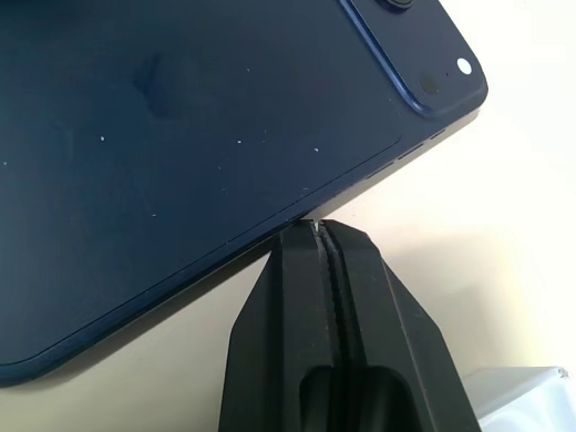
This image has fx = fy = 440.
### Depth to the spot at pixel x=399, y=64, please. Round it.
about 13cm

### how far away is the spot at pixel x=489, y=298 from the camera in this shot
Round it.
about 12cm

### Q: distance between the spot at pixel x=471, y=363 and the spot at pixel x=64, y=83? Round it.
about 11cm

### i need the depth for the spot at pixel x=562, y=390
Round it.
about 10cm

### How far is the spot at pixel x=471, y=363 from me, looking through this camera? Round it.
about 11cm

